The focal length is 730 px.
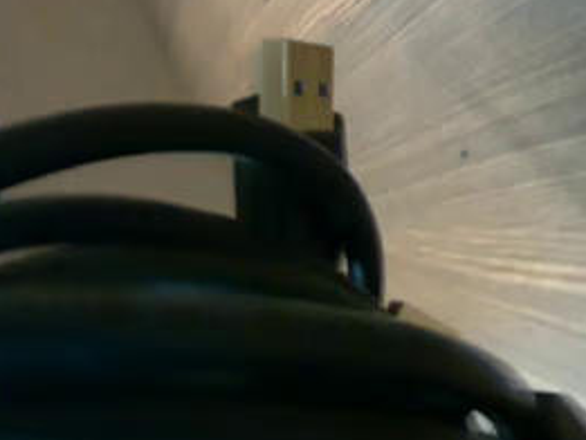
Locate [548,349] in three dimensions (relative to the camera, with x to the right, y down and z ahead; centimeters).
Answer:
(11.9, 6.1, 33.0)

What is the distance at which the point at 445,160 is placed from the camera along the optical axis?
32.9cm

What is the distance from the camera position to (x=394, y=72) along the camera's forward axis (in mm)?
330

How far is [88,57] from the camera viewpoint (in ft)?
2.613

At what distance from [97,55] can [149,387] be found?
777 mm

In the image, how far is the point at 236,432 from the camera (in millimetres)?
67

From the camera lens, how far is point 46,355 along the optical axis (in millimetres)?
67

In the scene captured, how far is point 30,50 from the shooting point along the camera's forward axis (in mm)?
784

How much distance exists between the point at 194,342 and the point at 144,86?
2.530 ft

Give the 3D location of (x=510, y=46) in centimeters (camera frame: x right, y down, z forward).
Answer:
(7.4, -6.0, 23.8)

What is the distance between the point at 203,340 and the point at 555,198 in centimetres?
21.8

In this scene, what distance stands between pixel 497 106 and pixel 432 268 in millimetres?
166

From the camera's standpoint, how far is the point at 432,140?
331 millimetres

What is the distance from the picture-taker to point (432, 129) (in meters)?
0.325

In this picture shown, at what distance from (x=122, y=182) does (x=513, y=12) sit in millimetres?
641

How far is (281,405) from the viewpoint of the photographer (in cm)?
7.0

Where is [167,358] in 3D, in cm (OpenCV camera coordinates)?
(-1.0, 1.2, 6.7)
